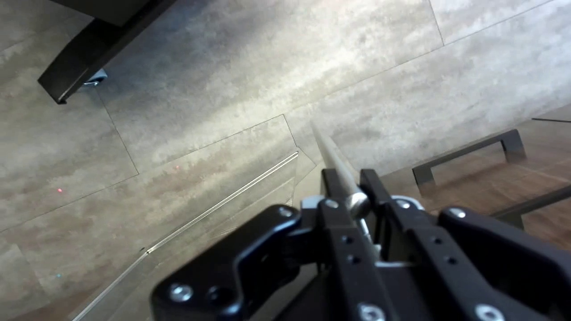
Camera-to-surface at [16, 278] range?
103.8cm.

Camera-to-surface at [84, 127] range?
93.6cm.

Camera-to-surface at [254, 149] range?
93.0cm.

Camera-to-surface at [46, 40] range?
89.1cm.

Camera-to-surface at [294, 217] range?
12.2cm.

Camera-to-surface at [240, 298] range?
9.0cm.

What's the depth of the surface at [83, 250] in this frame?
That's 101.0cm.

